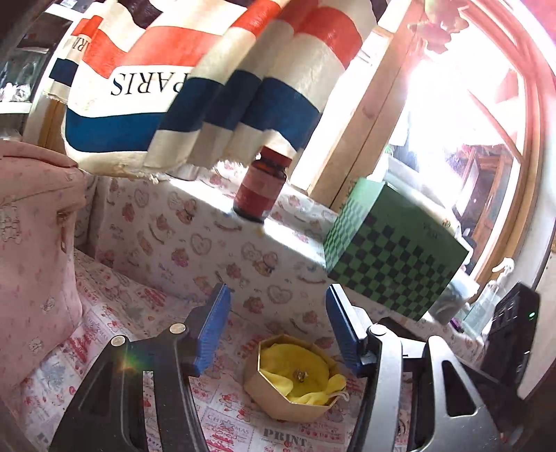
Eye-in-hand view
- Next: overall length of the red-brown jar.
- Roughly 3.9 inches.
- how wide would u say the red-brown jar is
- Close to 2.1 inches.
- What's the distance from my viewpoint to the red-brown jar?
- 11.0 inches, roughly.
- Any idea how far the green checkered box at (x=385, y=248) is from the printed cloth at (x=197, y=82)?
- Roughly 11.2 inches in a straight line.
